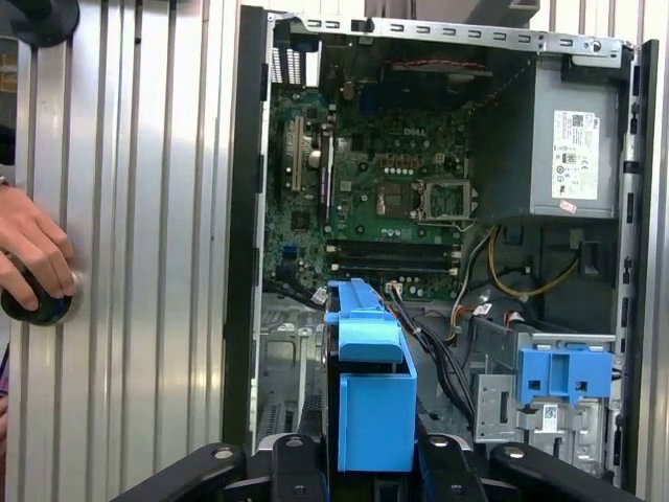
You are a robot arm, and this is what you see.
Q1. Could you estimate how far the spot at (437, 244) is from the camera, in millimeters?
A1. 498 mm.

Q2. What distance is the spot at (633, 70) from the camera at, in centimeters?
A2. 35.9 cm.

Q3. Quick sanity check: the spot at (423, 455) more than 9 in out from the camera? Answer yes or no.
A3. No.

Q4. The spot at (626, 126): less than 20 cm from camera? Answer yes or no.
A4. No.

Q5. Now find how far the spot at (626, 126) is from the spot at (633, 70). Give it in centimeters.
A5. 4.9 cm.

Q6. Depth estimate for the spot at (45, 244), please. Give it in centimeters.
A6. 44.1 cm.

